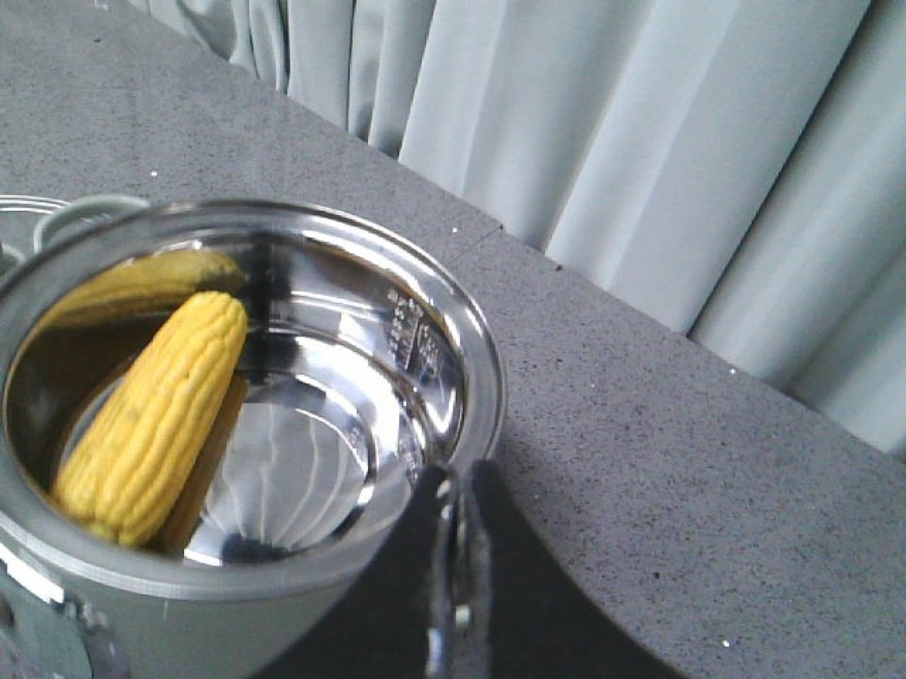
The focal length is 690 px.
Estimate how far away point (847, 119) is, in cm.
45.6
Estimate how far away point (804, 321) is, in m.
0.55
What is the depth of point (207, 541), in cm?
36.4
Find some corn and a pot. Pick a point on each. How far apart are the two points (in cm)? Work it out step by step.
Corn: at (118, 487), depth ≈ 29.6 cm
Pot: at (373, 371), depth ≈ 43.0 cm
Offset across the image ≈ 9.9 cm
Depth offset = 43.0 − 29.6 = 13.4 cm
Straight-line distance = √(offset across the image² + depth offset²) = √(9.9² + 13.4²) = 16.7 cm
